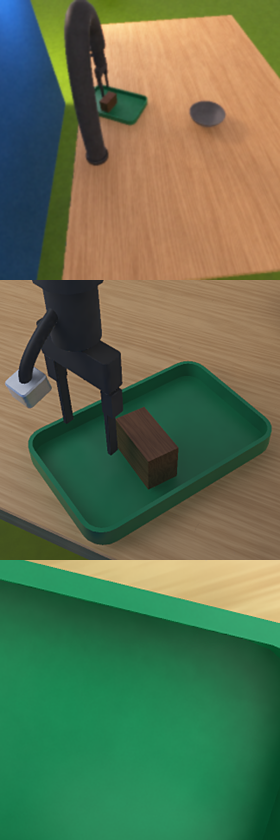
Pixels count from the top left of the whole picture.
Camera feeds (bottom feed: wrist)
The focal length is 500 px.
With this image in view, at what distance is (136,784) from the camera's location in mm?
160

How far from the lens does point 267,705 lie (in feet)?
0.516

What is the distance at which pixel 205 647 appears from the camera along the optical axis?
0.503 feet

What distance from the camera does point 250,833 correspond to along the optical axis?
0.165 meters

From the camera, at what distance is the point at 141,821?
0.531 feet

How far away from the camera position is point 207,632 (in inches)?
6.01

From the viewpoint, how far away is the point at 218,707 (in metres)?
0.157

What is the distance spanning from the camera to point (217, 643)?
0.153 meters
